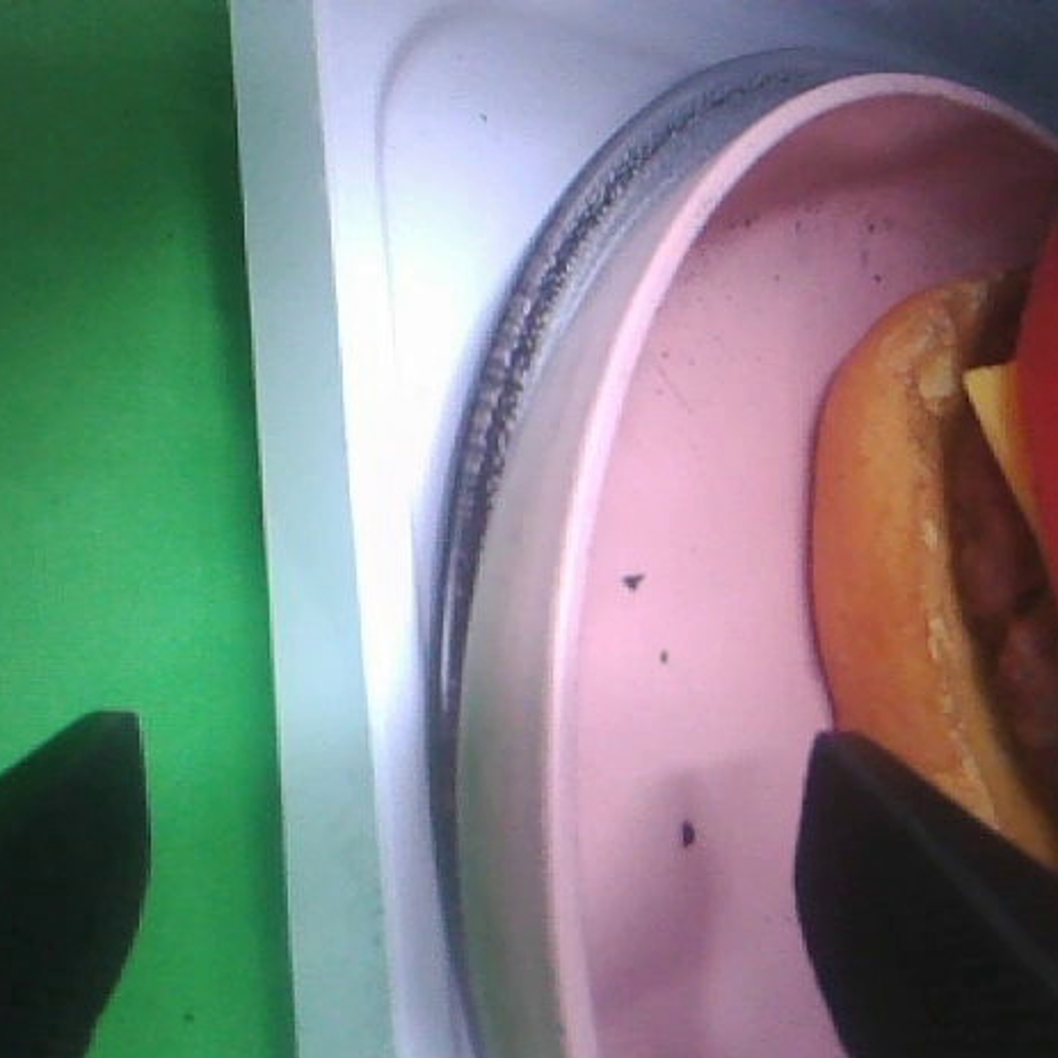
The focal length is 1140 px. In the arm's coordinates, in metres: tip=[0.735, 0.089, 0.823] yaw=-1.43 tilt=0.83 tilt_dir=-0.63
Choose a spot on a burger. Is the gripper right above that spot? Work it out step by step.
Burger: pixel (1036, 551)
Going straight down, the gripper lands at: (489, 803)
Offset right in the image: about 0.065 m
Offset up in the image: about 0.029 m
Image right, in the arm's axes = (cos(yaw), sin(yaw)) = (cos(-1.43), sin(-1.43)) = (0.140, -0.990)
Image up, in the arm's axes = (-sin(yaw), cos(yaw)) = (0.990, 0.140)
Move = offset right * image right + offset up * image up = 0.065 * (0.140, -0.990) + 0.029 * (0.990, 0.140) = (0.038, -0.060) m
Target = tip + move = (0.735, 0.089) + (0.038, -0.060) = (0.773, 0.029) m
Length of the move = sqrt(0.038^2 + (-0.060)^2) = 0.071 m
Lined up (within 0.02 m)? 0.071 >= 0.02, so no
